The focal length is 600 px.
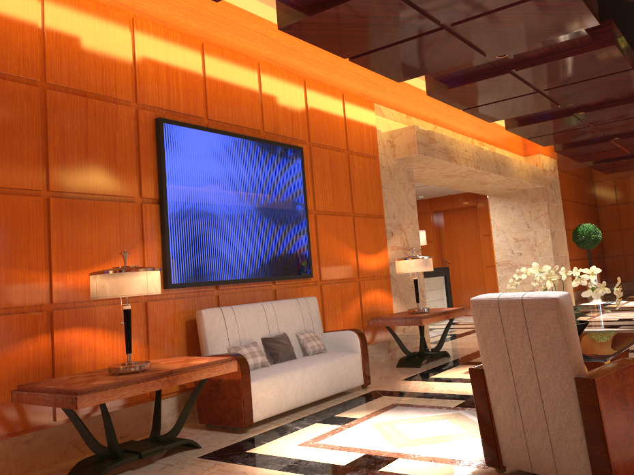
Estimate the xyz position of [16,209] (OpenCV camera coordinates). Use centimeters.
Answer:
(-204, -19, 408)

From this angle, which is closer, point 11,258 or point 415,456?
point 415,456

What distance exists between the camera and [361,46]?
18.7 ft

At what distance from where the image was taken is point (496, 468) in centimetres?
326

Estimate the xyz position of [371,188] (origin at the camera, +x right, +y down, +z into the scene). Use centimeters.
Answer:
(72, -65, 791)

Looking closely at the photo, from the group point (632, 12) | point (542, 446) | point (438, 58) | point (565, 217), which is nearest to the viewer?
point (542, 446)

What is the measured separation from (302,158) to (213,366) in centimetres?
306

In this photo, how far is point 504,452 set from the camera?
3226mm

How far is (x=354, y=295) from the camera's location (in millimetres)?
7316

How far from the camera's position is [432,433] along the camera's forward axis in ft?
13.8

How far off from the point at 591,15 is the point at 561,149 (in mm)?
7099

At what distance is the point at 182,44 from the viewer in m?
5.46

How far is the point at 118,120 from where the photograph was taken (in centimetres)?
482

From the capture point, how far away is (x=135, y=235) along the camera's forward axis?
4849 millimetres

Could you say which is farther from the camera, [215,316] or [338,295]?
[338,295]

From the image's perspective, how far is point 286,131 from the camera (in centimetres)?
657

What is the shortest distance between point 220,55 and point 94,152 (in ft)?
6.04

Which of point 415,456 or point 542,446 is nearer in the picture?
point 542,446

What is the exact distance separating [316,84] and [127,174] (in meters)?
3.06

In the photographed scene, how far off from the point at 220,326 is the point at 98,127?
6.20ft

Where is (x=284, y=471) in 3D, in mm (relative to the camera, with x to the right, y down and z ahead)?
(-190, 1383, 3644)

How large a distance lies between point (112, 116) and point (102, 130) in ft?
0.54

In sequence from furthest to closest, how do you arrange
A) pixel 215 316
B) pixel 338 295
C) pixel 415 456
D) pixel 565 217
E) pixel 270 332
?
pixel 565 217, pixel 338 295, pixel 270 332, pixel 215 316, pixel 415 456
